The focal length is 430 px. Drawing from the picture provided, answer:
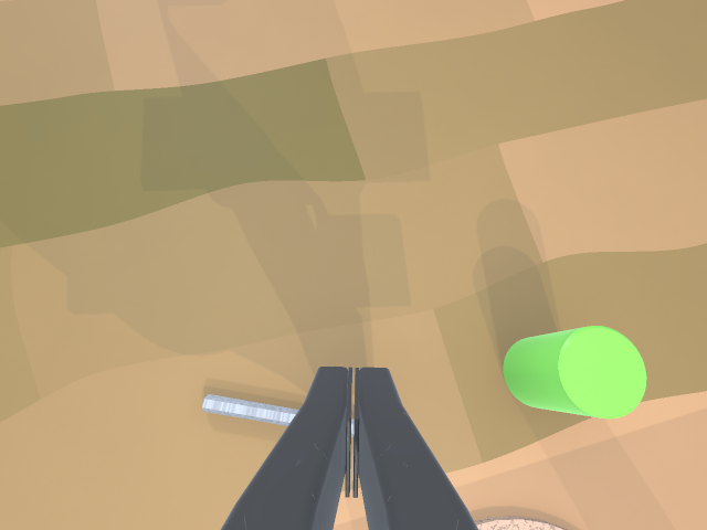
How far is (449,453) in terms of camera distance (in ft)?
0.491

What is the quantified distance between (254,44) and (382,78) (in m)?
0.058

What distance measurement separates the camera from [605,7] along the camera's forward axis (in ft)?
0.670

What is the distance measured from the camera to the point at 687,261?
0.174 metres

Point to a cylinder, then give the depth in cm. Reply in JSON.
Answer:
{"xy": [577, 372], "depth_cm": 11.9}

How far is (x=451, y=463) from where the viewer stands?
14.9cm

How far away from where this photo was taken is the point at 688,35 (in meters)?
0.203

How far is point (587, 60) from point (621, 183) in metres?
0.062

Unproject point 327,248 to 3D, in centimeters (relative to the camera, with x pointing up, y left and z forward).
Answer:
(0.6, 1.0, 16.6)

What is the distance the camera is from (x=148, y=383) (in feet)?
0.491

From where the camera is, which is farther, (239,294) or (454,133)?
(454,133)

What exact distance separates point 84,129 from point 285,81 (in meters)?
0.084

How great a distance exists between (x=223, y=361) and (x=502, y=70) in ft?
0.563

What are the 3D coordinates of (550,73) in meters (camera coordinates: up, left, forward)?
(0.087, -0.089, 0.193)

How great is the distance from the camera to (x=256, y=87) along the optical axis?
0.596 feet

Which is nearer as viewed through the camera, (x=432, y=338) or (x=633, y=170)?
(x=432, y=338)

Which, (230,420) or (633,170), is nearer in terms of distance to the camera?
(230,420)

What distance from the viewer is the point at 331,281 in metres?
0.163
